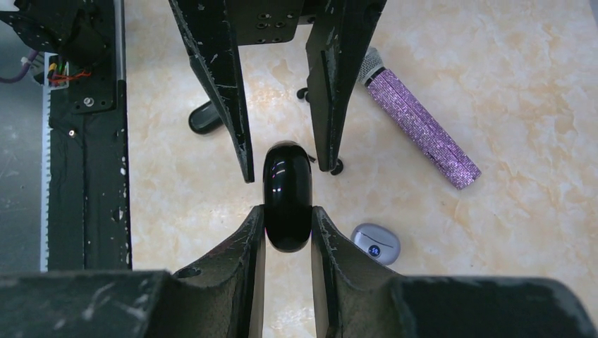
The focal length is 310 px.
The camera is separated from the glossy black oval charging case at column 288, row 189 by 5 in.
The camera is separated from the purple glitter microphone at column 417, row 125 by 15 in.
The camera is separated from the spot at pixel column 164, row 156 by 18 in.
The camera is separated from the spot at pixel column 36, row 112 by 18 in.
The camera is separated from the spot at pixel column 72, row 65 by 18 in.
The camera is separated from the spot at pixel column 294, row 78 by 18 in.
